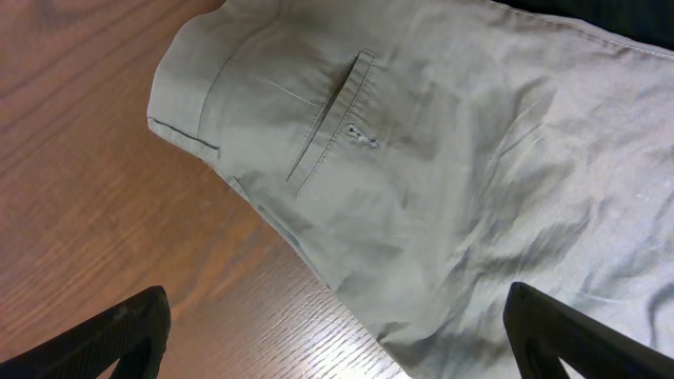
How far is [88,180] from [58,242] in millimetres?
62

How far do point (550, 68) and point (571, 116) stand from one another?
0.110 feet

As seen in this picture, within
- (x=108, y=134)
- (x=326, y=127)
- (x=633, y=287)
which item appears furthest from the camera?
(x=108, y=134)

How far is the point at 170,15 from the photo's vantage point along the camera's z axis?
276 mm

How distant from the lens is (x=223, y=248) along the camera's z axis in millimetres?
288

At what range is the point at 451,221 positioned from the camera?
0.787 ft

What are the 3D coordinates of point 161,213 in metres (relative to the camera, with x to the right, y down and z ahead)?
(-0.146, 0.021, 0.288)

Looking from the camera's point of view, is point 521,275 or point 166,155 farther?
point 166,155

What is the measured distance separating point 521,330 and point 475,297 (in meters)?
0.177

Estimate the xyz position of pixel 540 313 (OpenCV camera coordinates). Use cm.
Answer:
(4.9, 2.9, 8.0)

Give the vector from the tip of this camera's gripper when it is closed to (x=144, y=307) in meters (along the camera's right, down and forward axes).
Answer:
(-0.047, -0.005, -0.009)

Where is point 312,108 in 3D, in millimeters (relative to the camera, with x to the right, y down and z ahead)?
(-14, -50, 215)

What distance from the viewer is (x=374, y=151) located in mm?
217

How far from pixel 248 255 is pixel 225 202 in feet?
0.157

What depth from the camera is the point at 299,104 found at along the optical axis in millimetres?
215

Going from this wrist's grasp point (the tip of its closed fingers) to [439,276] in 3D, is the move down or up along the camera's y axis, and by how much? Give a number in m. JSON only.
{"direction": "down", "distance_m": 0.030}

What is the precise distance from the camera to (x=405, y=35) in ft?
0.744

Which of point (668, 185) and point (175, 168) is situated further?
point (175, 168)

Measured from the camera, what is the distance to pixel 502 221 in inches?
9.36

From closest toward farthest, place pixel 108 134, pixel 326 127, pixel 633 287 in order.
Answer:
pixel 326 127 → pixel 633 287 → pixel 108 134

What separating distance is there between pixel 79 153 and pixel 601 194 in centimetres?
40.1

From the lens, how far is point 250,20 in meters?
0.231

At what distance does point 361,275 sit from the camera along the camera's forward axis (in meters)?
0.247

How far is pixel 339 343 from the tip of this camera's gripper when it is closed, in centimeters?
21.6

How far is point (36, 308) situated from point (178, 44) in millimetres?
272

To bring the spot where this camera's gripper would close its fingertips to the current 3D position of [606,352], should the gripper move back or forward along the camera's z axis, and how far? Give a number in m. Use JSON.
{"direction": "back", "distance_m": 0.032}

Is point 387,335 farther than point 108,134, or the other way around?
point 108,134
